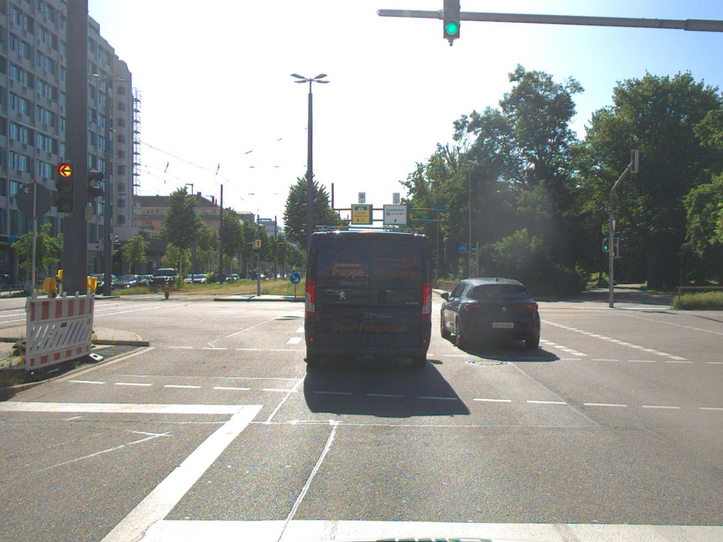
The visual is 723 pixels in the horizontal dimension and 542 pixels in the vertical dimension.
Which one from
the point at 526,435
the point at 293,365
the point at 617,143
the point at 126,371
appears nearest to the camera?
the point at 526,435

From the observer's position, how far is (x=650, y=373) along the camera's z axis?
1169 cm

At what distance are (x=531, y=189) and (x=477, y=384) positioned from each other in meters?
50.5

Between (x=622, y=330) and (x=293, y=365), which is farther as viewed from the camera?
(x=622, y=330)

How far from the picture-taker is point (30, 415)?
8115 mm

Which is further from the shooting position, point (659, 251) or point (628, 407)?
point (659, 251)

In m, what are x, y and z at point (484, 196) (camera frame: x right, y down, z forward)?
(9.28, -5.35, 54.61)

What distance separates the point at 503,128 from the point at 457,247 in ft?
35.8

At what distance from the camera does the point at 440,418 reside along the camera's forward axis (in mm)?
8113

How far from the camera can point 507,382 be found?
34.8ft

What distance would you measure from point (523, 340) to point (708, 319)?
11977 mm

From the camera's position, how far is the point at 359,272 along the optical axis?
37.1ft

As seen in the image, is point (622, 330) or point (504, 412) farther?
point (622, 330)

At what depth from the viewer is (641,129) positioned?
63.3 m

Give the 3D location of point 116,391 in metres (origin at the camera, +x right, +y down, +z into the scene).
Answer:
(-3.15, 1.48, 9.55)

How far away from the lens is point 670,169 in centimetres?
5731

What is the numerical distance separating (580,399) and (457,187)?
52673mm

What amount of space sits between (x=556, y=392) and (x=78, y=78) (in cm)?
935

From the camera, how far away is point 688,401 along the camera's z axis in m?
9.17

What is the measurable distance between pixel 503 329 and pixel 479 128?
53.0 metres

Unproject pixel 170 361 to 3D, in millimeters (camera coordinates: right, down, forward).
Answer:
(-3272, 1478, 12672)

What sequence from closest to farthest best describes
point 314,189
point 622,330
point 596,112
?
point 622,330, point 314,189, point 596,112

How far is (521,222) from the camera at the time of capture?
51174mm
